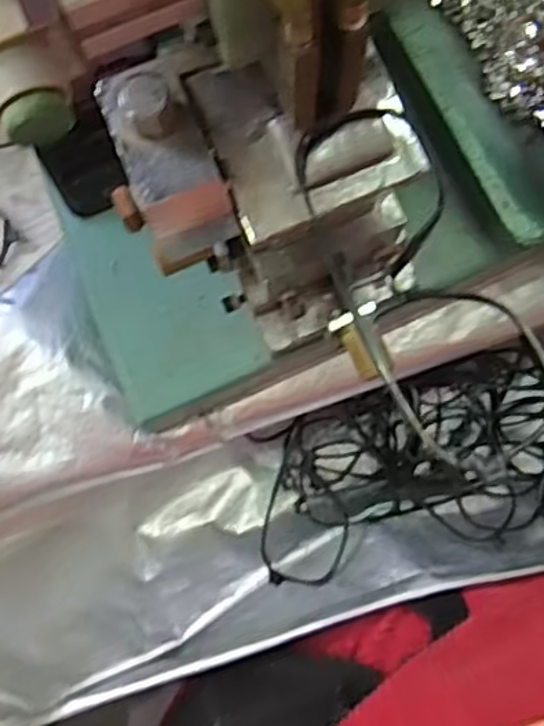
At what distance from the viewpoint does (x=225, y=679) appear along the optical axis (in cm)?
46.3

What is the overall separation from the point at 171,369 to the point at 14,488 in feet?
0.359

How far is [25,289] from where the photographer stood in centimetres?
44.0

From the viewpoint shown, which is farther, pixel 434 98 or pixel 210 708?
pixel 210 708

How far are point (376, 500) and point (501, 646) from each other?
0.578ft

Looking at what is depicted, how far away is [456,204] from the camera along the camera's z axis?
0.420m

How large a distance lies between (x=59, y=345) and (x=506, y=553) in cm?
28.2

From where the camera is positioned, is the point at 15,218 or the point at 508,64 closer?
the point at 508,64

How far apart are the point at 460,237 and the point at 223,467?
23.1cm

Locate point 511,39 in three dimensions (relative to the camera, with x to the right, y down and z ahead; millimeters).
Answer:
(133, -180, 409)

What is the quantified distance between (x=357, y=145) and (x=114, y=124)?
89 millimetres

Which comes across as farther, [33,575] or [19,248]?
[33,575]

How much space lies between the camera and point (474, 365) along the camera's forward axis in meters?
0.532

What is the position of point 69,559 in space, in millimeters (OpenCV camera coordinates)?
(-129, 119, 533)

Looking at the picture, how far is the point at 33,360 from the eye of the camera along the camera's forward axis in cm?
43.6

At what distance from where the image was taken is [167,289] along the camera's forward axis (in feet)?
1.367

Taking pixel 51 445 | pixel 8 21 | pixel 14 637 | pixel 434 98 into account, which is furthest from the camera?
pixel 14 637

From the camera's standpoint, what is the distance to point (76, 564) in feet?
1.738

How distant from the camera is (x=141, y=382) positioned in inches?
16.54

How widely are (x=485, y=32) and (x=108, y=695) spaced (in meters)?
0.416

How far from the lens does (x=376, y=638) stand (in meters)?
0.458

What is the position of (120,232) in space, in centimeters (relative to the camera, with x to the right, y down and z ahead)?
(-8.1, -7.2, 41.5)

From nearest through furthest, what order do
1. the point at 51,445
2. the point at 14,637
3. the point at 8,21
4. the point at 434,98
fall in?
the point at 8,21, the point at 434,98, the point at 51,445, the point at 14,637
